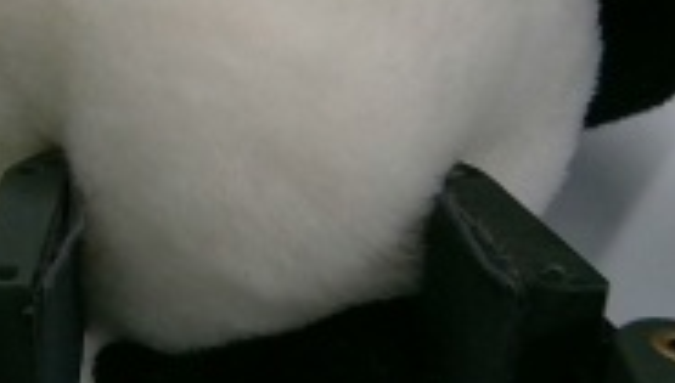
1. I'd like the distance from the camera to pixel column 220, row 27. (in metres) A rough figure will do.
Approximately 0.10 metres
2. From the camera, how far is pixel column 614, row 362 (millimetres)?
Approximately 73 millimetres
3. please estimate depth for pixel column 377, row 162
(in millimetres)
Approximately 105 millimetres
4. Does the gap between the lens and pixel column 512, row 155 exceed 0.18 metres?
No
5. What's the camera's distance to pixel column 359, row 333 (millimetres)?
Approximately 106 millimetres
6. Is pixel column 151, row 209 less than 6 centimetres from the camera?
No
